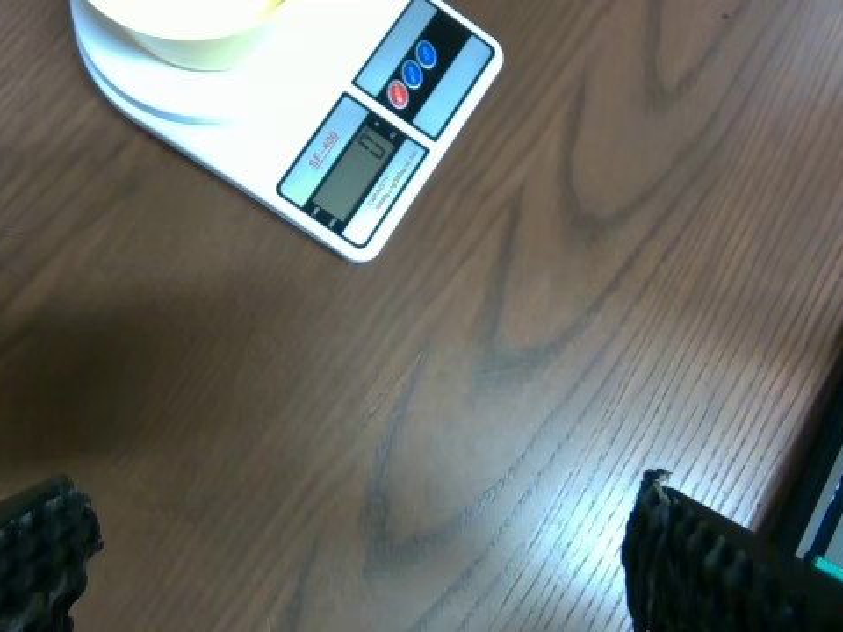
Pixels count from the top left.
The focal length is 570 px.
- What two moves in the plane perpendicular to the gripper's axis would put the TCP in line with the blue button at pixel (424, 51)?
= right by 3.3 cm; up by 6.6 cm
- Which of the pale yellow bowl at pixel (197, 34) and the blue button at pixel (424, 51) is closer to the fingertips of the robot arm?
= pale yellow bowl
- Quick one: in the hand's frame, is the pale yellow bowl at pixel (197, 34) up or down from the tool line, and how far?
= up by 7.4 cm
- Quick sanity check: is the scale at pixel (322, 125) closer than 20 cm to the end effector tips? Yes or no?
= no
